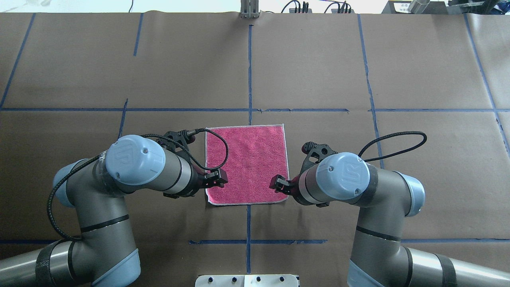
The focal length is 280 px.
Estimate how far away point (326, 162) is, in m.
0.471
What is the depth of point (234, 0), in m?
1.202
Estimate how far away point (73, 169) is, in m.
0.454
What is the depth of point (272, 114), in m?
0.896
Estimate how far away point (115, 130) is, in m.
0.862
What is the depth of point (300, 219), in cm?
78.0
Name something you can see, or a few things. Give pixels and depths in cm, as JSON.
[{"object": "black rectangular tray", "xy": [392, 7], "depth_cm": 110.4}, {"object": "small steel cup", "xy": [416, 6], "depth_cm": 107.7}, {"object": "white mounting post", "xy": [246, 280], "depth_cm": 69.0}, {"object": "aluminium frame post", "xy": [249, 9], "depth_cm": 99.1}]
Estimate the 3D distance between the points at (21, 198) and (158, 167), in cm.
63.2
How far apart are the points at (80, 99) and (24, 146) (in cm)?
21.1
